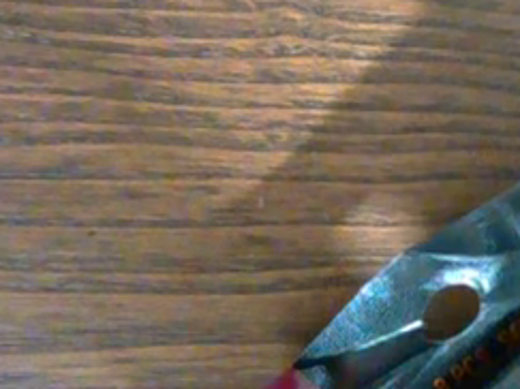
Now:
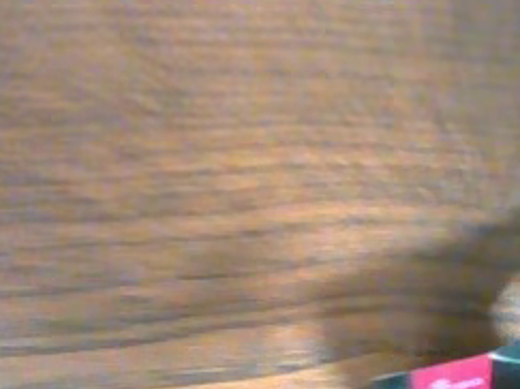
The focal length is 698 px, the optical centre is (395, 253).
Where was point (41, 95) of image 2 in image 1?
[173, 0]
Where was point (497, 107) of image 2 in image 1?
out of view
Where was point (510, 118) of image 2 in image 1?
out of view
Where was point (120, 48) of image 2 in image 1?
out of view
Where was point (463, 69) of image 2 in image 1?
out of view
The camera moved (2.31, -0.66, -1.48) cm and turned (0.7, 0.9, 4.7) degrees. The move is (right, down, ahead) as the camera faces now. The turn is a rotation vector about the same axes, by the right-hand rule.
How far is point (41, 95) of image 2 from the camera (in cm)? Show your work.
Same point in image 1: (173, 0)
Lens distortion: small
Corrected for the turn = (173, 0) rotated by (-0.7, -0.9, -4.7) degrees = (142, 28)
Parallax in x = 142 - 41 = 101 px
Pixels from centre = 142 - 395 = -253 px
Depth = (focal length × move right - pixels from centre × move ahead) / parallax = (698 × 2.31 - (-253) × (-1.48)) / 101 = (1612.38 - 374.44) / 101 = 1237.94 / 101 = 12.3 cm
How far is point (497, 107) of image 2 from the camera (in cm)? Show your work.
Same point in image 1: out of view, so can't triangulate
Depth by eye ≈ 13.7 cm
